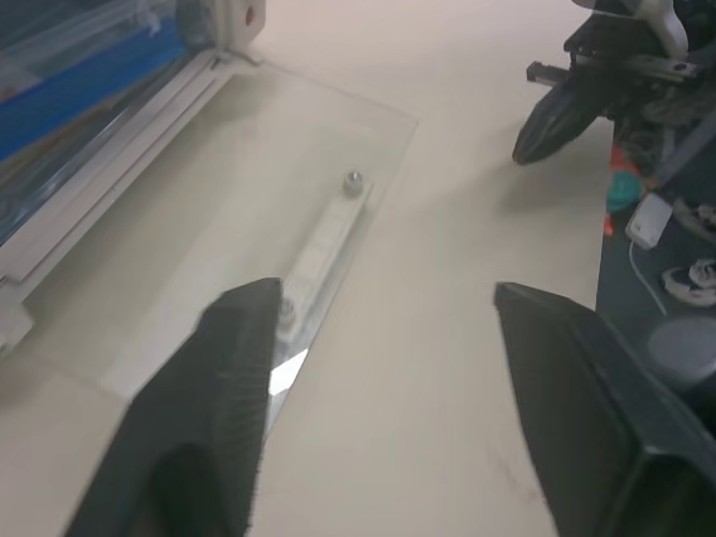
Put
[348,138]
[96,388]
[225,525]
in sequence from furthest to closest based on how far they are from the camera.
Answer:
1. [348,138]
2. [96,388]
3. [225,525]

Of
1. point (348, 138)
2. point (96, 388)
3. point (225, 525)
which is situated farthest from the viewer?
point (348, 138)

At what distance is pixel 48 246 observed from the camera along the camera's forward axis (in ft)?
0.701

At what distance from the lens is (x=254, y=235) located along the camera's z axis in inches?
11.48

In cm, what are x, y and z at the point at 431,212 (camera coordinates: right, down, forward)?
(4.6, -3.5, 31.3)

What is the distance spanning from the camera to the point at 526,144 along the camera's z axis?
31.3cm

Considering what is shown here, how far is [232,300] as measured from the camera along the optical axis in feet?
0.279

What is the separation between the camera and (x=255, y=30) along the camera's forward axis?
0.315 metres

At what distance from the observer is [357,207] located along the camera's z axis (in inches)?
12.21

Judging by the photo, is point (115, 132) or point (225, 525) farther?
point (115, 132)

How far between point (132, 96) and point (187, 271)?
0.097 metres

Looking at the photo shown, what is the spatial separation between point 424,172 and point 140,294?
191 mm

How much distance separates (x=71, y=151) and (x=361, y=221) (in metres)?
0.158

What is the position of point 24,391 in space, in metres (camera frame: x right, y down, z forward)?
(-0.155, 0.057, 0.228)

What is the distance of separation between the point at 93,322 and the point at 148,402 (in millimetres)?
210

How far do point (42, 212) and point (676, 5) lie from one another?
0.343 meters

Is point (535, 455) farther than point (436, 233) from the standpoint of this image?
No

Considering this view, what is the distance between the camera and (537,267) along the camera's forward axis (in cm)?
29.6

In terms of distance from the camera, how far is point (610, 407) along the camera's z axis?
6.3 centimetres

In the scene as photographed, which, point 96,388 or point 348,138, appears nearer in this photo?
point 96,388

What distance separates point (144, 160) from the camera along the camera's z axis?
26.2cm

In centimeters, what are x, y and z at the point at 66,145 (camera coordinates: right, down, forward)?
(-13.8, -5.8, 23.1)

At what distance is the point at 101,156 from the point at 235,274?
0.089m
